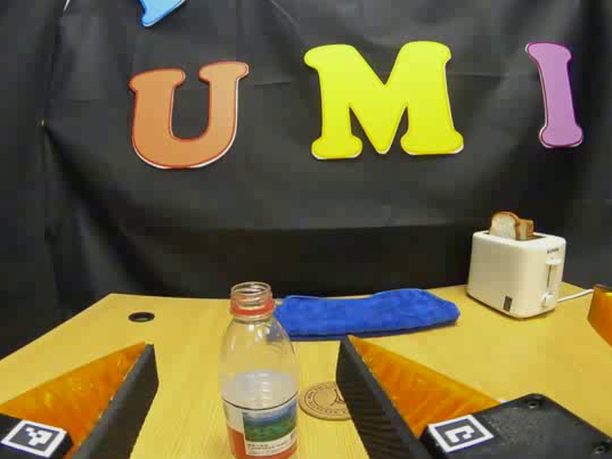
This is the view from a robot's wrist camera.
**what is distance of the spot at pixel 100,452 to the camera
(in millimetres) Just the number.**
71

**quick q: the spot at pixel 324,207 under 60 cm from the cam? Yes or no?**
No.

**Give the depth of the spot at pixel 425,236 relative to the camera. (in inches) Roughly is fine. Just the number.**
30

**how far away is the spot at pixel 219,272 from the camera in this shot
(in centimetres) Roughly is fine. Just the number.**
77

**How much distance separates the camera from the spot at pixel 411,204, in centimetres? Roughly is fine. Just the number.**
74

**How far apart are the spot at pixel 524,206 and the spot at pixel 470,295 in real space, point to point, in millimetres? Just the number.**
272

